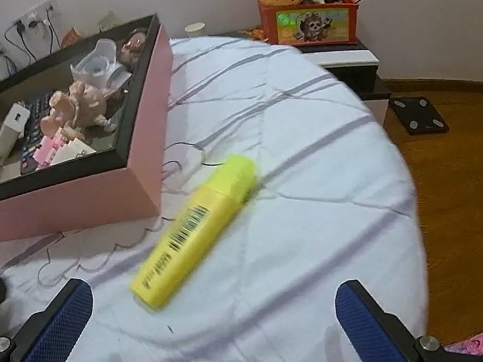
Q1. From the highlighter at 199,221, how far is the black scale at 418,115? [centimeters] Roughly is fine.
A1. 139 centimeters

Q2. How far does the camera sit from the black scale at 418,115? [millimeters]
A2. 1067 millimeters

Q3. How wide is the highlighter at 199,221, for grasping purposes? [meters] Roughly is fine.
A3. 0.03 meters

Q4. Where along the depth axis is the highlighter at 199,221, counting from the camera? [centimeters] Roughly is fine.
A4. 16 centimeters

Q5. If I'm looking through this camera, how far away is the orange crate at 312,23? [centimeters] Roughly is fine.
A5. 78 centimeters

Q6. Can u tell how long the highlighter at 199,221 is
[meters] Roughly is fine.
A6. 0.10 meters

